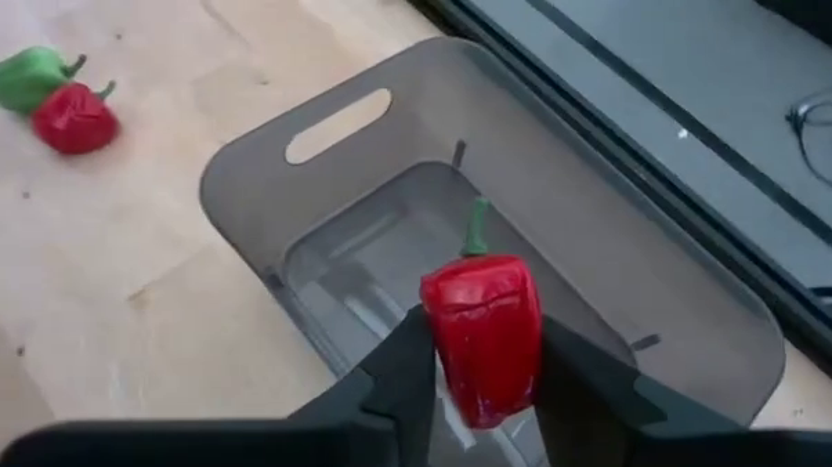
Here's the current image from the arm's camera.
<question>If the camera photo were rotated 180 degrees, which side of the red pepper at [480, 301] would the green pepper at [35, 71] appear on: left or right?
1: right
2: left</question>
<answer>1: right</answer>
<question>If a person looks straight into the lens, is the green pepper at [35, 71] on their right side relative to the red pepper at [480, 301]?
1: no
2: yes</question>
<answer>2: yes</answer>
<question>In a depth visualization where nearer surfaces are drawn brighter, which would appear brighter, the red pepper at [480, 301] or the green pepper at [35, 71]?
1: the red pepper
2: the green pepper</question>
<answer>1: the red pepper</answer>
